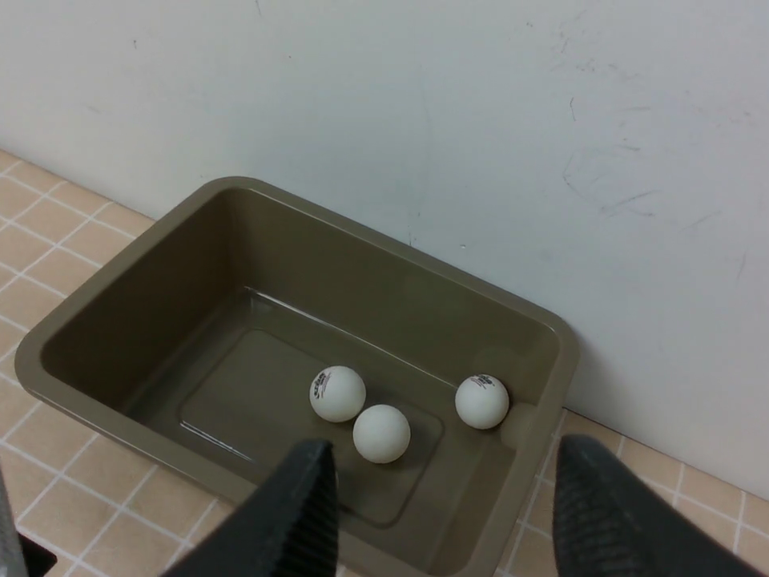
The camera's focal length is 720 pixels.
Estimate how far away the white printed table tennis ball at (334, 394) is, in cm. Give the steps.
Real size ≈ 4.0 cm
Endpoints: (309, 394), (365, 394)
Size in pixels = 365 - 309 = 56 px
Depth = focal length * real size / size in pixels = 720 * 4.0 / 56 = 51.4 cm
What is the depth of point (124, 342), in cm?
49.6
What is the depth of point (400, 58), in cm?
44.4
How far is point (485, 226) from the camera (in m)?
0.50
